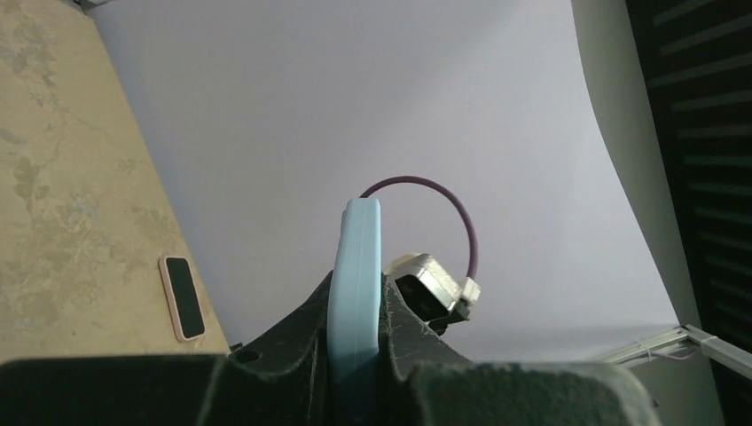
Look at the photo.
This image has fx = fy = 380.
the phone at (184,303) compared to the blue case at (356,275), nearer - The blue case.
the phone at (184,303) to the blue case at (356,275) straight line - 68 centimetres.
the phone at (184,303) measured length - 15 centimetres.
